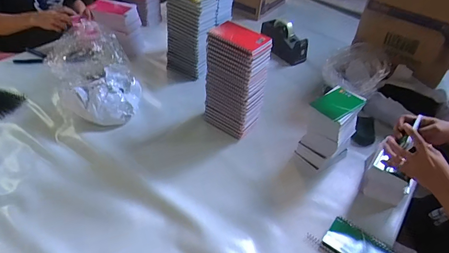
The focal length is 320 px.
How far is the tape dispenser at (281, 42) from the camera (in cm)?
120.5
